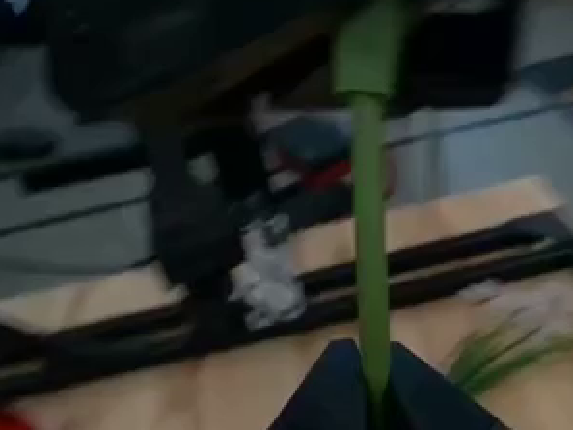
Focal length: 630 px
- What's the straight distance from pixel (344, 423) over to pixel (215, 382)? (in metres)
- 0.530 metres
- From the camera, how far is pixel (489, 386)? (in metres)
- 0.509 metres
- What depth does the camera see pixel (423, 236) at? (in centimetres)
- 69.8 centimetres
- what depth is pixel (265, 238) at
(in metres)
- 0.689 metres
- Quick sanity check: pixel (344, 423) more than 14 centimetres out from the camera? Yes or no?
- no
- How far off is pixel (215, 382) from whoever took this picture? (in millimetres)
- 579 millimetres
